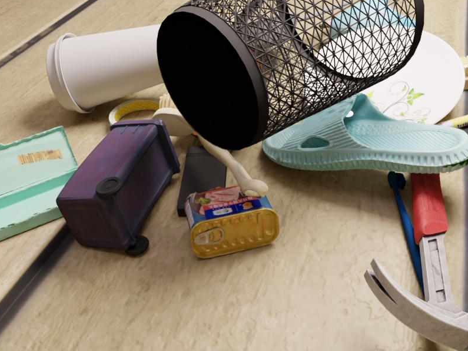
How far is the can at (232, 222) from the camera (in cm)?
61.0
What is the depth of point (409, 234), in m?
0.58
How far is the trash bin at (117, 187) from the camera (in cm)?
66.0
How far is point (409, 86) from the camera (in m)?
0.80
